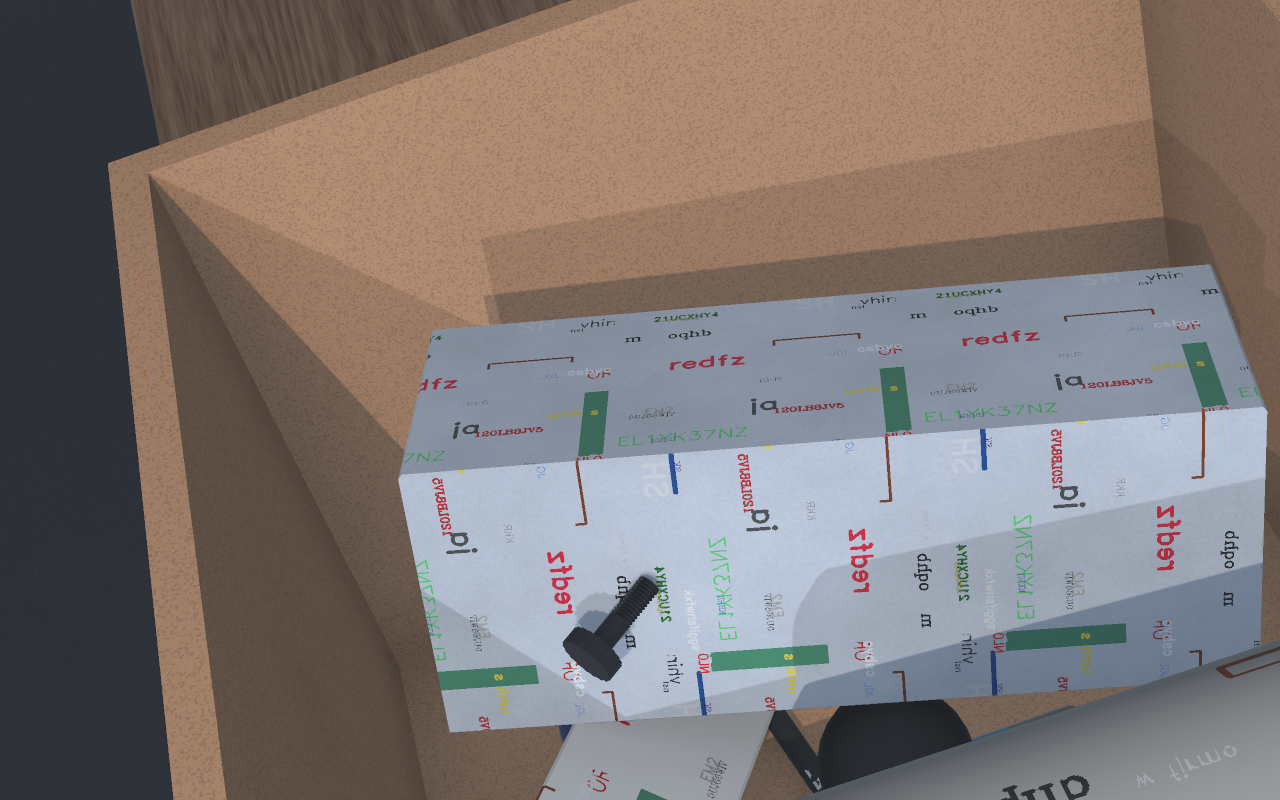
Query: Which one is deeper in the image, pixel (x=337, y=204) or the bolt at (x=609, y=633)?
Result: Probably pixel (x=337, y=204).
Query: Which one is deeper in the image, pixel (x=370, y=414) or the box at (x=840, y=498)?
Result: Probably pixel (x=370, y=414).
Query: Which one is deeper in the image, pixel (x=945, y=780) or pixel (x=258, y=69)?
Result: Probably pixel (x=258, y=69).
